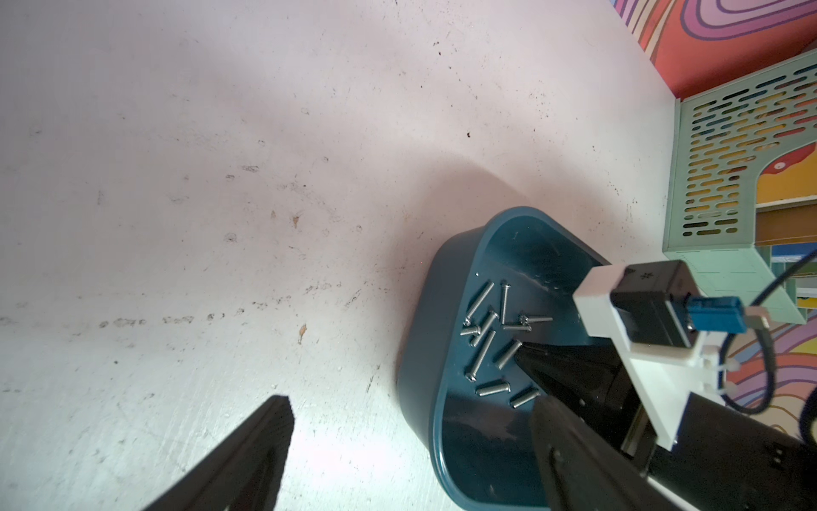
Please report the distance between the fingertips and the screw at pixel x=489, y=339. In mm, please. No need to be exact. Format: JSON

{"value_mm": 161}

